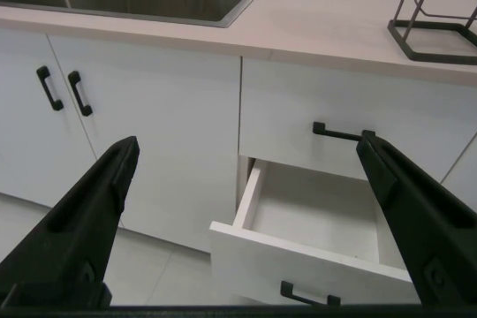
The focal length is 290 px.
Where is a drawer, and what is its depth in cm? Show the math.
Location: (426, 115)
Endpoints: (241, 110), (470, 139)
Span in pixels = sqrt((470 - 241)^2 + (139 - 110)^2) = 231 px
True span: about 36.9 cm
Depth = focal length * true span / span in pixels = 290 * 36.9 / 231 = 46.3 cm
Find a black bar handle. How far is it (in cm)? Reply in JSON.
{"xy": [42, 73], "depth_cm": 59.7}
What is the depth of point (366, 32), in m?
0.495
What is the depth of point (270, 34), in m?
0.476
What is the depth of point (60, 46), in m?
0.556
